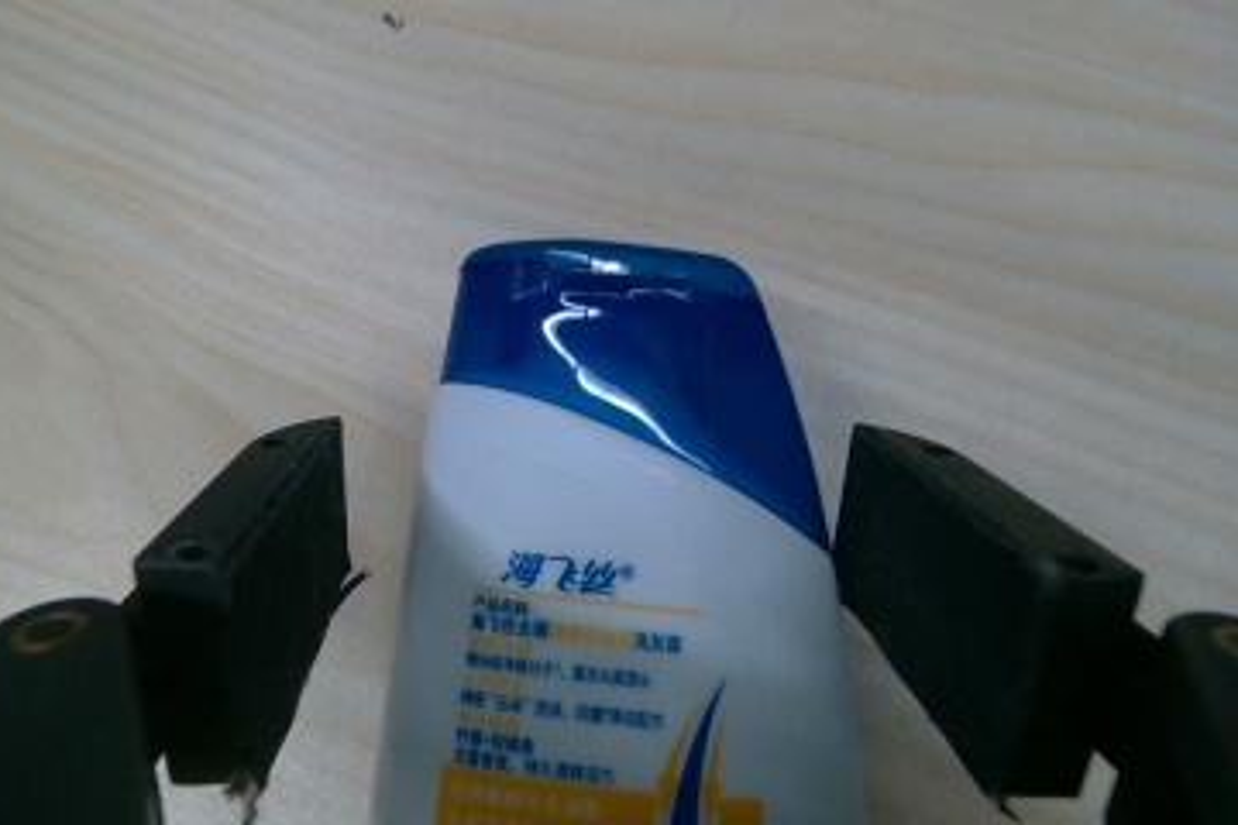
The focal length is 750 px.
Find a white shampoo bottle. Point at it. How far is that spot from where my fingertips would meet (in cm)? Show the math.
Where the fingertips would meet: pixel (577, 455), depth ~ 11.2 cm
White shampoo bottle: pixel (617, 517), depth ~ 8.4 cm
Ahead = object depth - fingertip depth = 8.4 - 11.2 = -2.8 cm
Right of the fingertips ~ 0.2 cm
Down from the fingertips ~ 0.5 cm
Distance = sqrt(ahead**2 + right**2 + down**2) = sqrt((-2.8)**2 + 0.2**2 + 0.5**2) = 2.9 cm
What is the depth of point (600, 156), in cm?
13.5
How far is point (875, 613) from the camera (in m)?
0.086
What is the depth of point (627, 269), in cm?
9.3
